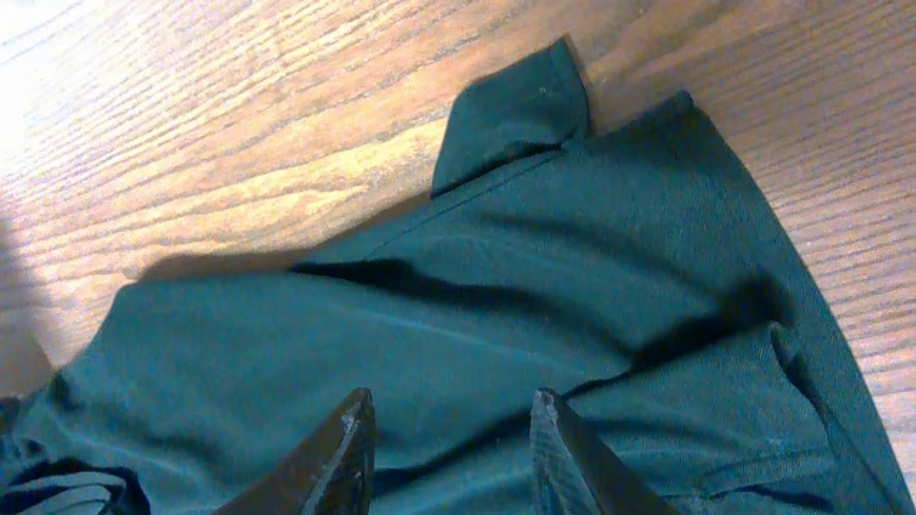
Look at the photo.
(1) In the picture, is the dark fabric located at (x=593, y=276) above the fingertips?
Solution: Yes.
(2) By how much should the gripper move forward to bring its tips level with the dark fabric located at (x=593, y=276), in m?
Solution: 0.115 meters.
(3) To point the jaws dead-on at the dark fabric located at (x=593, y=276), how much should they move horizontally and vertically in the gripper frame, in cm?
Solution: Right by 6.2 centimeters, down by 2.4 centimeters.
